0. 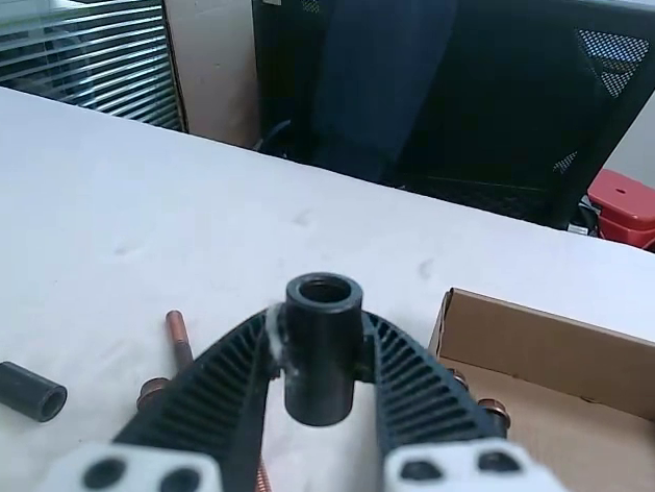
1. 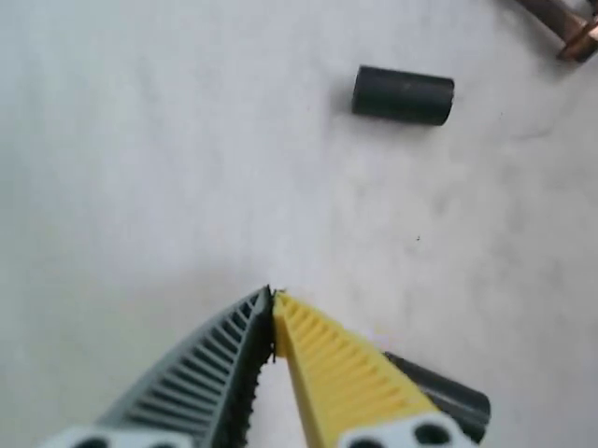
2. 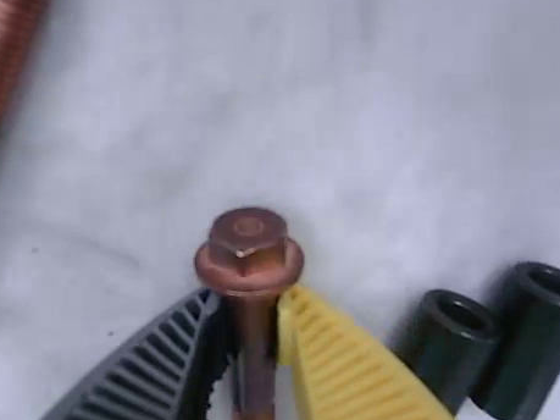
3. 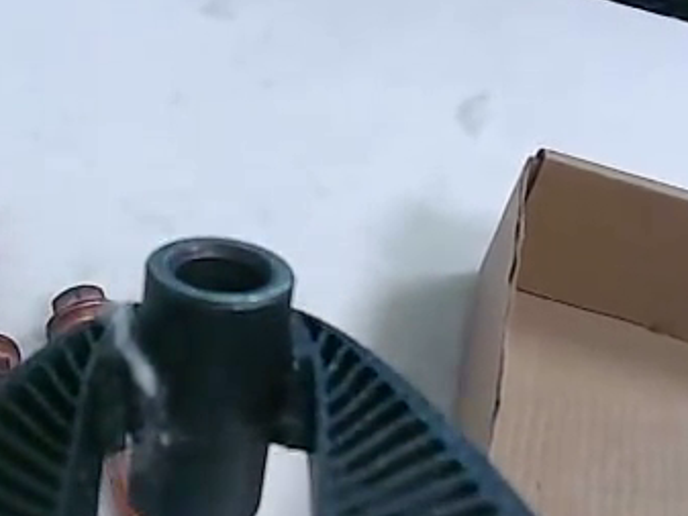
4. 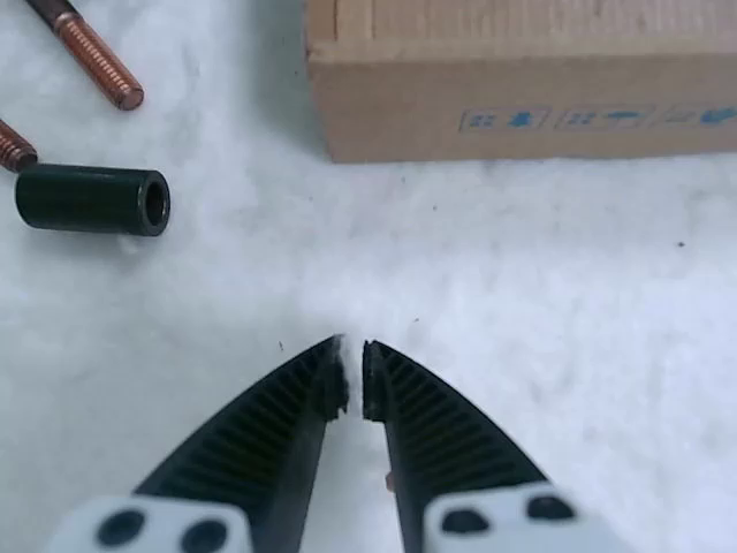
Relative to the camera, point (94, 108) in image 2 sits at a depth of 9.9 cm.
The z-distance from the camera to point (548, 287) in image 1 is 14.4 cm.
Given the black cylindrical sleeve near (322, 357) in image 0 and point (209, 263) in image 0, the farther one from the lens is point (209, 263) in image 0.
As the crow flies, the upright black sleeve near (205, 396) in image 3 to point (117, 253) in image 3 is 16.5 cm.
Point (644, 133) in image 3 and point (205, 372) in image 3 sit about 29.6 cm from each other.
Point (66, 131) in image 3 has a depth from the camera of 30.6 cm.
